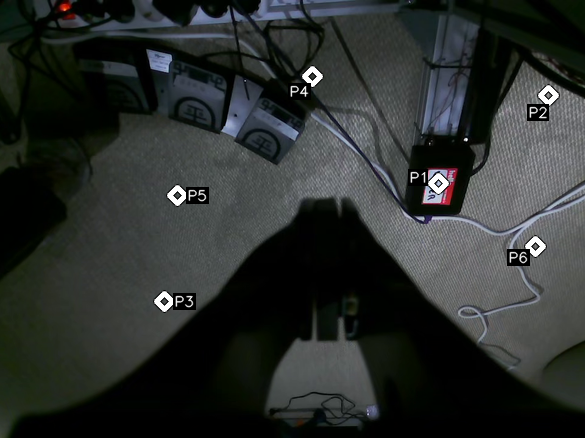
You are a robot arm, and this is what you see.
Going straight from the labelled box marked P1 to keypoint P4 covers 23.9 cm.
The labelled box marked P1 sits 47.6 cm from the camera.
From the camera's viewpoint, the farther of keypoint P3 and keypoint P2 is keypoint P3.
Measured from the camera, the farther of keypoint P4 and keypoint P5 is keypoint P5.
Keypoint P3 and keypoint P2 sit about 79.7 cm from each other.
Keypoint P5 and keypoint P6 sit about 65.0 cm from each other.
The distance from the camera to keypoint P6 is 57.0 cm.
